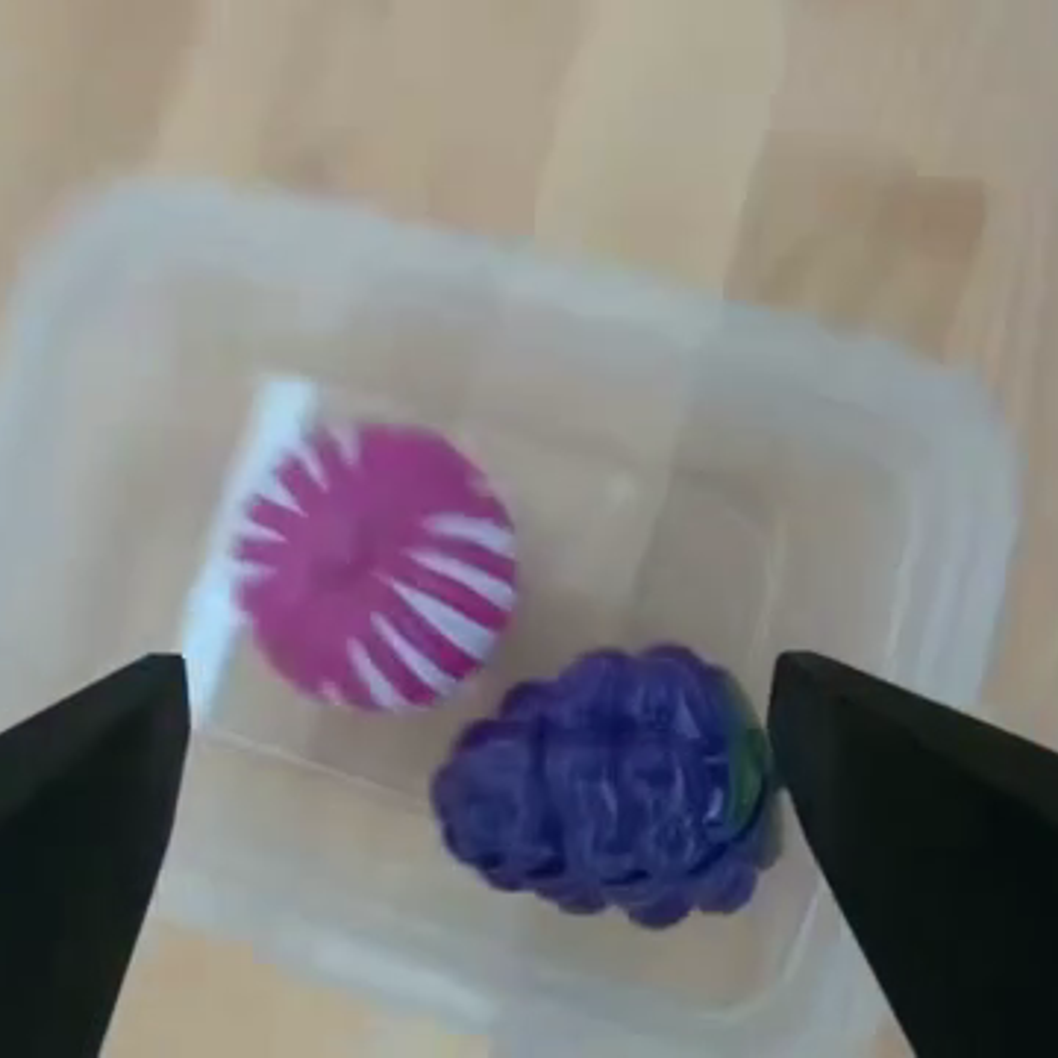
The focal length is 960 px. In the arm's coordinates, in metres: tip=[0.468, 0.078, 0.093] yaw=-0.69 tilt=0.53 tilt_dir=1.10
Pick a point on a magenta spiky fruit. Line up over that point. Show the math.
Magenta spiky fruit: at (374, 568)
Spot straight below the gripper: (505, 703)
Gap right in the picture: about -0.023 m
Gap up in the picture: about 0.024 m
Picture right, in the arm's axes = (cos(yaw), sin(yaw)) = (cos(-0.69), sin(-0.69)) = (0.771, -0.637)
Picture up, in the arm's axes = (-sin(yaw), cos(yaw)) = (0.637, 0.771)
Move = gap right * picture right + gap up * picture up = -0.023 * (0.771, -0.637) + 0.024 * (0.637, 0.771) = (-0.002, 0.033) m
Target = tip + move = (0.468, 0.078) + (-0.002, 0.033) = (0.466, 0.111) m
Length of the move = sqrt((-0.002)^2 + 0.033^2) = 0.033 m
Lined up before the move (within 0.02 m)? 0.033 >= 0.02, so no
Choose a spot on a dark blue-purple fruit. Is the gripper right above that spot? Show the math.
Dark blue-purple fruit: at (603, 789)
Spot straight below the gripper: (505, 703)
Gap right in the picture: about 0.016 m
Gap up in the picture: about -0.014 m
Picture right, in the arm's axes = (cos(yaw), sin(yaw)) = (cos(-0.69), sin(-0.69)) = (0.771, -0.637)
Picture up, in the arm's axes = (-sin(yaw), cos(yaw)) = (0.637, 0.771)
Move = gap right * picture right + gap up * picture up = 0.016 * (0.771, -0.637) + (-0.014) * (0.637, 0.771) = (0.003, -0.021) m
Target = tip + move = (0.468, 0.078) + (0.003, -0.021) = (0.471, 0.057) m
Length of the move = sqrt(0.003^2 + (-0.021)^2) = 0.021 m
Lined up (within 0.02 m)? 0.021 >= 0.02, so no
